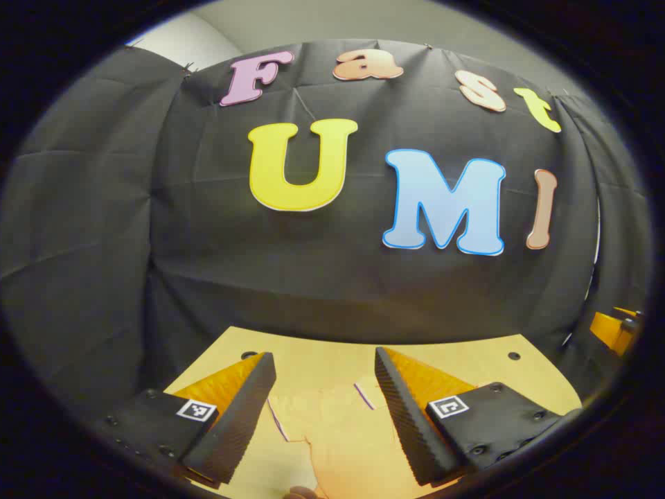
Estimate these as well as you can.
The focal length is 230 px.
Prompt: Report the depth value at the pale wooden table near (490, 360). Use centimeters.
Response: 52.3 centimeters.

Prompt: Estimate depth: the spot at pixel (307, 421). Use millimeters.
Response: 343 millimeters.

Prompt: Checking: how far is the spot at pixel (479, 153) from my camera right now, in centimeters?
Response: 55.0 centimeters.

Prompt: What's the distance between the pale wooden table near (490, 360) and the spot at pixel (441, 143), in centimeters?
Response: 83.5 centimeters.

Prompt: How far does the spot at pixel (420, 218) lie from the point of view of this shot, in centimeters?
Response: 61.0 centimeters.

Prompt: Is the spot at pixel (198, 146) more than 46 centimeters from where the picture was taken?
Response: Yep.

